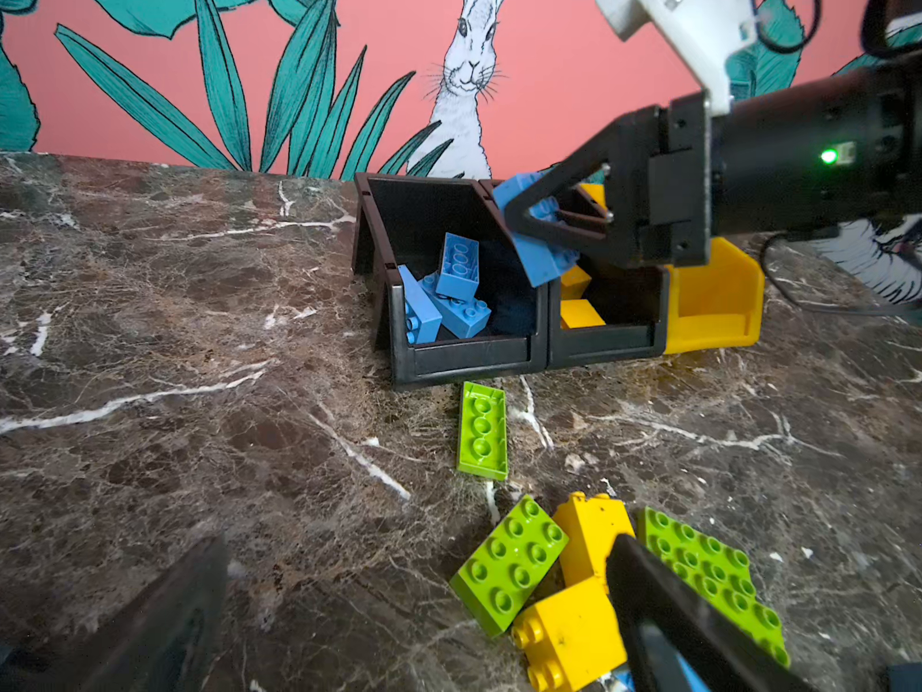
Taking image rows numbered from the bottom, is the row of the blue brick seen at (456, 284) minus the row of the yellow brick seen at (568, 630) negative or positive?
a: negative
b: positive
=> b
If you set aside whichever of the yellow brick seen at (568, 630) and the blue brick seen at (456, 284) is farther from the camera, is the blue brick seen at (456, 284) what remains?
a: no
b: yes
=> a
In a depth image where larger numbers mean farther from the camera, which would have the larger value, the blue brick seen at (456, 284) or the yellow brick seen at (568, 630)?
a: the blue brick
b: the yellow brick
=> a
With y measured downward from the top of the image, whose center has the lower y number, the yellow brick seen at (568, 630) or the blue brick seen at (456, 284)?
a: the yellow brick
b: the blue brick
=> b
